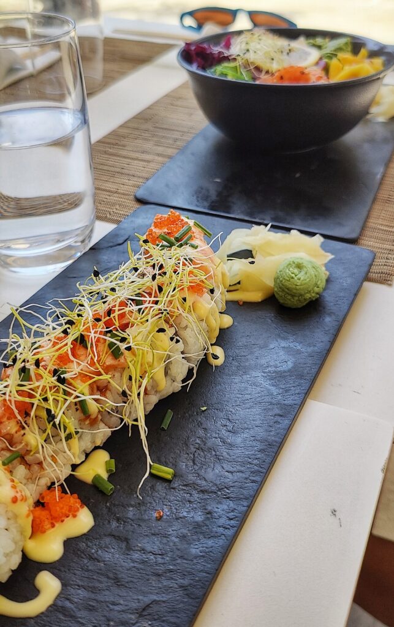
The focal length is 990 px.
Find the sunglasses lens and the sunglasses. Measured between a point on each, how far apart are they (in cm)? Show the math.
Sunglasses lens: at (267, 20), depth ≈ 121.3 cm
Sunglasses: at (231, 18), depth ≈ 123.9 cm
Gap across the image ≈ 4.5 cm
Depth gap = 123.9 - 121.3 = 2.6 cm
Straight-line distance = sqrt(gap across the image^2 + depth gap^2) = sqrt(4.5^2 + 2.6^2) = 5.2 cm
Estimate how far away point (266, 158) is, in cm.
101.3
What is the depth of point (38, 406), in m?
0.68
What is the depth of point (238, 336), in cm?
78.3
